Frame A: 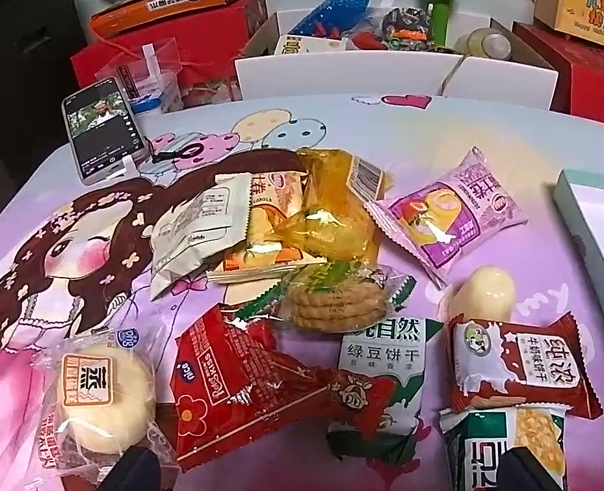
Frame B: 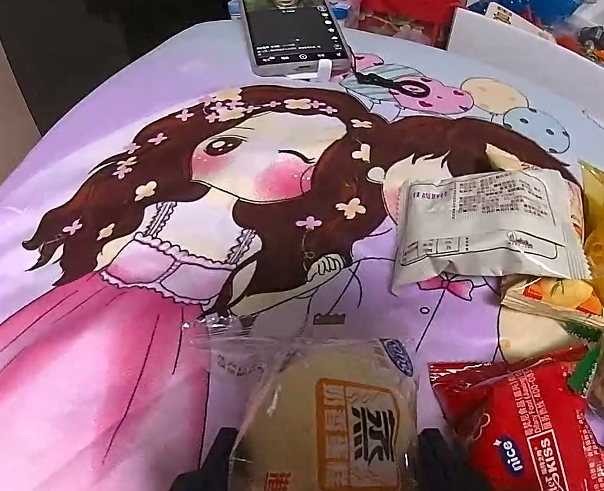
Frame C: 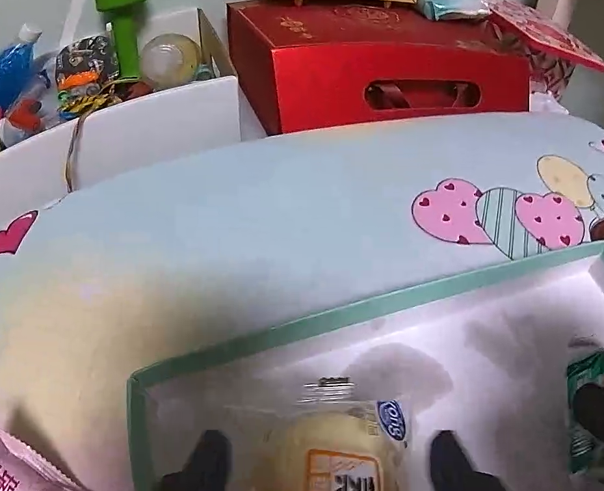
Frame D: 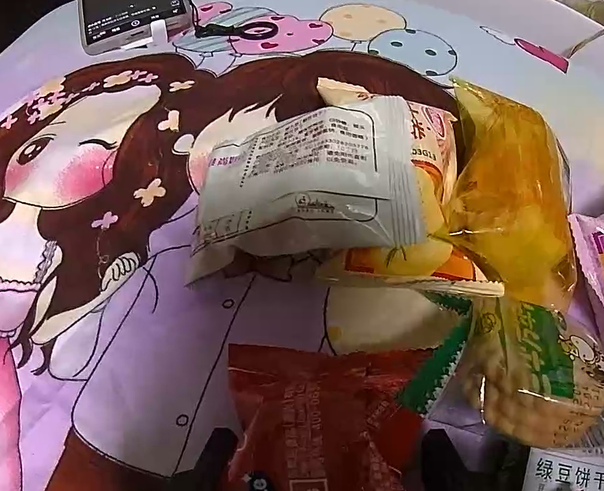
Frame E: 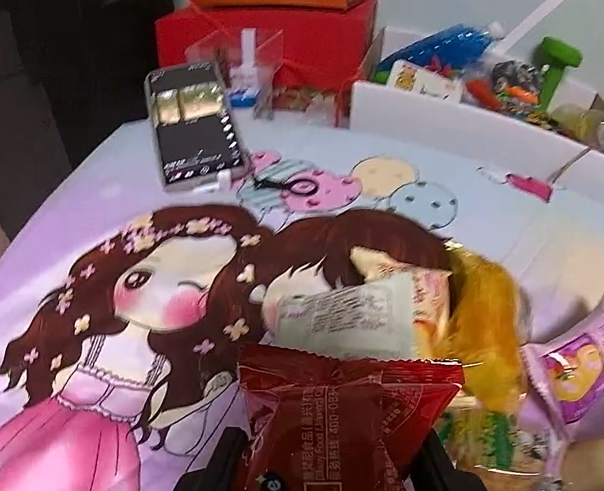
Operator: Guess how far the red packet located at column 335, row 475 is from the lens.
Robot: The camera is 80 millimetres from the red packet located at column 335, row 475.
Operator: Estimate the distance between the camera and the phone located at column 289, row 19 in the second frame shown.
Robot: 303 millimetres.
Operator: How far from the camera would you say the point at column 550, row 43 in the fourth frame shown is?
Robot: Somewhere near 307 millimetres.
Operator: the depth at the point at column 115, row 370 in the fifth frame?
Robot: Roughly 218 millimetres.
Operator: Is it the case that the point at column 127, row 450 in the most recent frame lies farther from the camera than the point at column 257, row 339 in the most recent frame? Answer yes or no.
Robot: No
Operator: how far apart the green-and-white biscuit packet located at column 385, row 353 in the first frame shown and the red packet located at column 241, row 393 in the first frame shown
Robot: I get 71 millimetres.
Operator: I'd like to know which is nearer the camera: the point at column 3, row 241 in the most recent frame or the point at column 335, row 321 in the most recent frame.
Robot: The point at column 335, row 321 in the most recent frame, it seems.
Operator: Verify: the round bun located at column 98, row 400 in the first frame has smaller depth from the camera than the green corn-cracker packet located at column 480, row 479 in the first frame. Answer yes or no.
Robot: No
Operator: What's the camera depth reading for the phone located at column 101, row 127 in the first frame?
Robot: Maybe 401 millimetres.
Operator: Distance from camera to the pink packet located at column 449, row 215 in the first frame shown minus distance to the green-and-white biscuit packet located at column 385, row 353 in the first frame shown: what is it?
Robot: The pink packet located at column 449, row 215 in the first frame shown is farther by 46 millimetres.
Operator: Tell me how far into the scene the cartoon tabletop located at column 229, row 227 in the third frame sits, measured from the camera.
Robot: Around 247 millimetres.
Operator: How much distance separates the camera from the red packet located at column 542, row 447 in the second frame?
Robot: I'd estimate 95 millimetres.
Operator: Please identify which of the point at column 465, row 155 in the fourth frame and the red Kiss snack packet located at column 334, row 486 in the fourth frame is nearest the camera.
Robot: The red Kiss snack packet located at column 334, row 486 in the fourth frame is closest.
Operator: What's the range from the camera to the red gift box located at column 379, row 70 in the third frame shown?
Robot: About 381 millimetres from the camera.
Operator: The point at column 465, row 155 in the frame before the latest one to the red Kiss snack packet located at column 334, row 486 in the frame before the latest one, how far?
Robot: Looks like 138 millimetres.
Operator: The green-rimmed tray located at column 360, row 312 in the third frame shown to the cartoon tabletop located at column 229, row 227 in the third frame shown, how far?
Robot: Roughly 108 millimetres.
